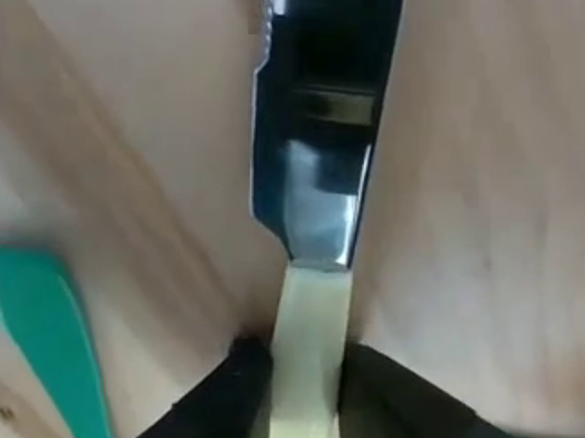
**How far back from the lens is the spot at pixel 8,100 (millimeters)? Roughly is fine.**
About 68 mm.

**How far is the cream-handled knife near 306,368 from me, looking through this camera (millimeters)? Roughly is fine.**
About 88 mm.

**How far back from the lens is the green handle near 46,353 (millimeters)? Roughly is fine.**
About 88 mm.

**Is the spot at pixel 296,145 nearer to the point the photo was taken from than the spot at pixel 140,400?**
Yes.

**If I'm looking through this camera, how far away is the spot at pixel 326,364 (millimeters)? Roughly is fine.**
About 88 mm.

